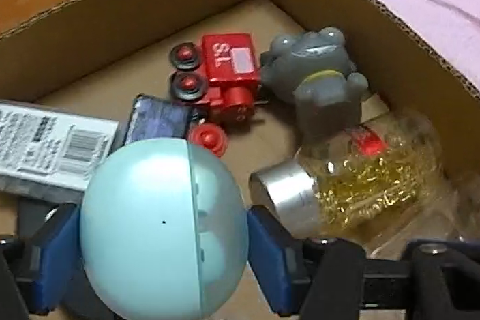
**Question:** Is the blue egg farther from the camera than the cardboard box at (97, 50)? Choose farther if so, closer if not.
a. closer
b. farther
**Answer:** a. closer

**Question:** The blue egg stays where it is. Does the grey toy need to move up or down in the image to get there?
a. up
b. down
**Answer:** b. down

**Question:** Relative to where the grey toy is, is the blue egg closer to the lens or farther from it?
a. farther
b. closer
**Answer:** b. closer

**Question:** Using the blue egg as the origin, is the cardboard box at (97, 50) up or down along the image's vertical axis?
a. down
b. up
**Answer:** b. up

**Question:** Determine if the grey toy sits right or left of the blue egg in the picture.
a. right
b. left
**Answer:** a. right

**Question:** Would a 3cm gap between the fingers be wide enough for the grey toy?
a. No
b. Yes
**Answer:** a. No

